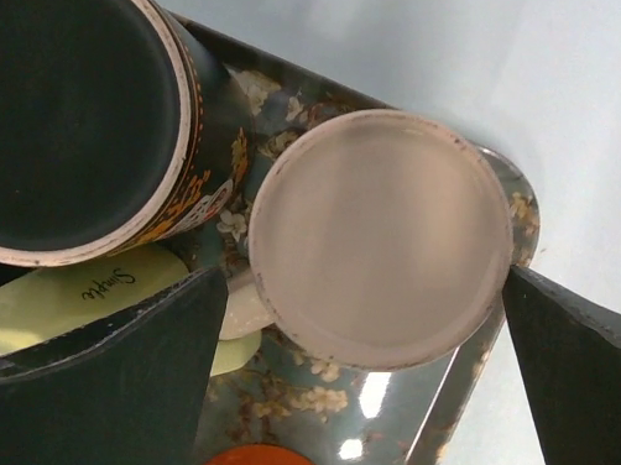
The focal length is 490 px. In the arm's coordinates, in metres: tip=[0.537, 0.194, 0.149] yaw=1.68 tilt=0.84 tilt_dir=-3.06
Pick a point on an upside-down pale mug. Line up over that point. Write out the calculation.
Upside-down pale mug: at (380, 233)
Where the gripper would land: (362, 276)
Gap right in the picture: about 0.006 m
Gap up in the picture: about 0.014 m
Picture right, in the arm's axes = (cos(yaw), sin(yaw)) = (cos(1.68), sin(1.68)) = (-0.109, 0.994)
Picture up, in the arm's axes = (-sin(yaw), cos(yaw)) = (-0.994, -0.109)
Move = gap right * picture right + gap up * picture up = 0.006 * (-0.109, 0.994) + 0.014 * (-0.994, -0.109) = (-0.015, 0.004) m
Target = tip + move = (0.537, 0.194) + (-0.015, 0.004) = (0.522, 0.198) m
Distance to move = sqrt((-0.015)^2 + 0.004^2) = 0.016 m
Lined up before the move (within 0.02 m)? 0.016 < 0.02, so yes
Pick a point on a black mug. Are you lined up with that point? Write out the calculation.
Black mug: at (71, 95)
Where the gripper would land: (362, 276)
Gap right in the picture: about -0.091 m
Gap up in the picture: about 0.058 m
Picture right, in the arm's axes = (cos(yaw), sin(yaw)) = (cos(1.68), sin(1.68)) = (-0.109, 0.994)
Picture up, in the arm's axes = (-sin(yaw), cos(yaw)) = (-0.994, -0.109)
Move = gap right * picture right + gap up * picture up = -0.091 * (-0.109, 0.994) + 0.058 * (-0.994, -0.109) = (-0.048, -0.097) m
Target = tip + move = (0.537, 0.194) + (-0.048, -0.097) = (0.489, 0.097) m
Distance to move = sqrt((-0.048)^2 + (-0.097)^2) = 0.108 m
Lined up (within 0.02 m)? 0.108 >= 0.02, so no
